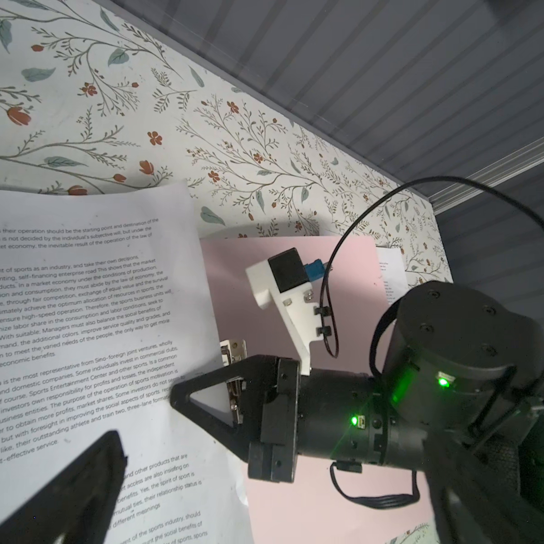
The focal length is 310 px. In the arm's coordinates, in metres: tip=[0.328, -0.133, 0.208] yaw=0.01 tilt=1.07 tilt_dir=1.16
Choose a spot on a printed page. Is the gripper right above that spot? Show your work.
Printed page: at (31, 318)
Going straight down, the gripper lands at: (119, 443)
Offset right in the image ~ -0.075 m
Offset up in the image ~ 0.077 m
Image right, in the arm's axes = (cos(yaw), sin(yaw)) = (cos(0.01), sin(0.01)) = (1.000, 0.010)
Image up, in the arm's axes = (-sin(yaw), cos(yaw)) = (-0.010, 1.000)
Move = offset right * image right + offset up * image up = -0.075 * (1.000, 0.010) + 0.077 * (-0.010, 1.000) = (-0.076, 0.076) m
Goal = tip + move = (0.328, -0.133) + (-0.076, 0.076) = (0.252, -0.057) m
Distance to move = sqrt((-0.076)**2 + 0.076**2) = 0.107 m
Lined up (within 0.02 m)? 0.107 >= 0.02, so no
